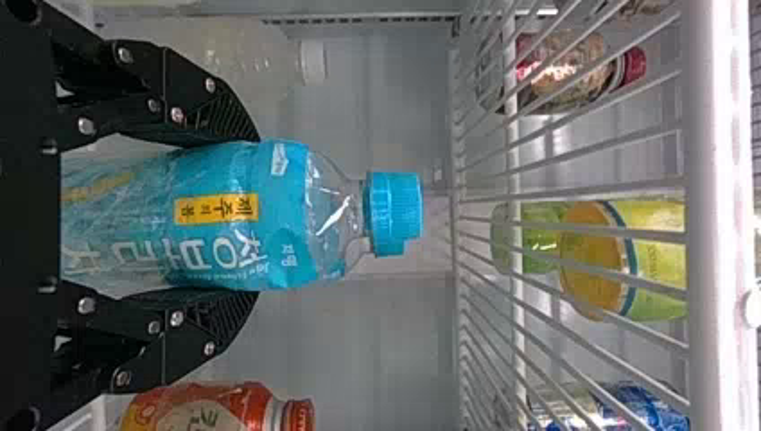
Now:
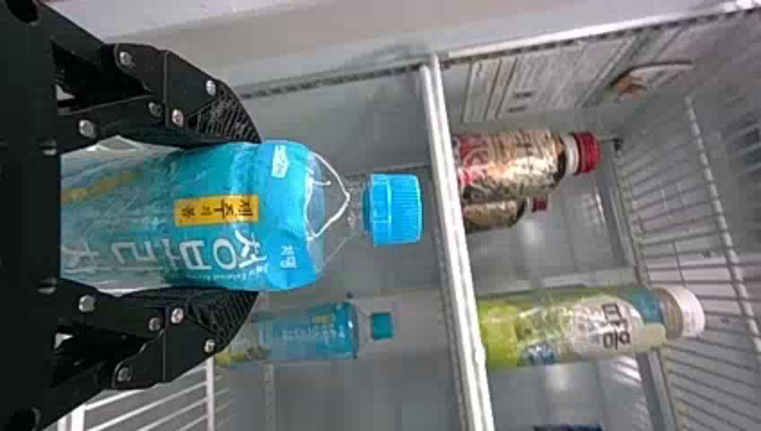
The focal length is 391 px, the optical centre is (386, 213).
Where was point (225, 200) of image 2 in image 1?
moved
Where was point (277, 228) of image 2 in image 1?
moved
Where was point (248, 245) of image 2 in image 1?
moved
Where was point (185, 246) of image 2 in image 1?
moved
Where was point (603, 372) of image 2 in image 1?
hidden
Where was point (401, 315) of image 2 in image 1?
hidden
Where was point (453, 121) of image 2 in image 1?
out of view
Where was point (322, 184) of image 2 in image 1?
moved
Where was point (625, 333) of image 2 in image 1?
out of view
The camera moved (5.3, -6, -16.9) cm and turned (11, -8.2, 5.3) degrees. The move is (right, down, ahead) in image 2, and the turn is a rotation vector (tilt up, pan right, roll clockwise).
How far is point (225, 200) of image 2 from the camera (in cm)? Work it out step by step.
Same point in image 1: it moved, so can't triangulate
Depth ~ 14.7 cm
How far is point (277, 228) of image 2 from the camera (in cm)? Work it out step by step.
Same point in image 1: it moved, so can't triangulate
Depth ~ 15.1 cm
